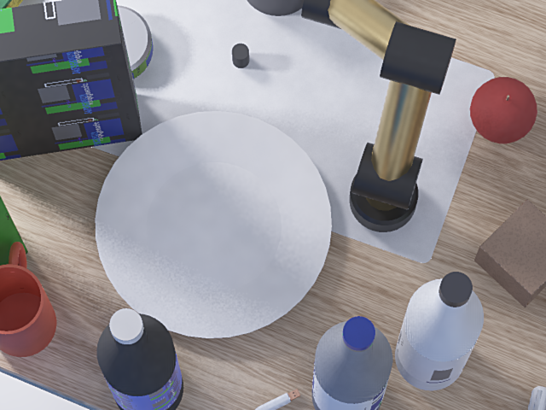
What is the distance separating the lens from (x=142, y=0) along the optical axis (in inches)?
81.74

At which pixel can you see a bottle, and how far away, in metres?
(351,366), 1.716 metres

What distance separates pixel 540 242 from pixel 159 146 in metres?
0.433

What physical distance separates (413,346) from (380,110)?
1.124 ft

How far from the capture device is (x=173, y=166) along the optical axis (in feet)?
6.597

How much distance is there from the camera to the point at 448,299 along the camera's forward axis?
5.457 ft

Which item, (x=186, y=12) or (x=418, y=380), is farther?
(x=186, y=12)

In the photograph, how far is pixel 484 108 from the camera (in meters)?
1.973

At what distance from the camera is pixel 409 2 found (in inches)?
81.70

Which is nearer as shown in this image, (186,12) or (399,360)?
(399,360)

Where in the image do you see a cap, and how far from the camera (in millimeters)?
(241,55), 2026 millimeters

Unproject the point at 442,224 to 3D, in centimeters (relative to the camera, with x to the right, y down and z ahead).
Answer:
(18.7, 2.1, 199.7)

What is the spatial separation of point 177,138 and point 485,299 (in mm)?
383

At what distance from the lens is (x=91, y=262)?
6.516ft

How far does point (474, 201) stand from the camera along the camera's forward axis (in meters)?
2.005

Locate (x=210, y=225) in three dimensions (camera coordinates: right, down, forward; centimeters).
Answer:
(-6.9, 2.3, 199.3)

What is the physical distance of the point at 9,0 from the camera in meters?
2.041

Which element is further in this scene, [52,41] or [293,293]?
[293,293]

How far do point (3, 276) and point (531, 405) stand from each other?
576mm
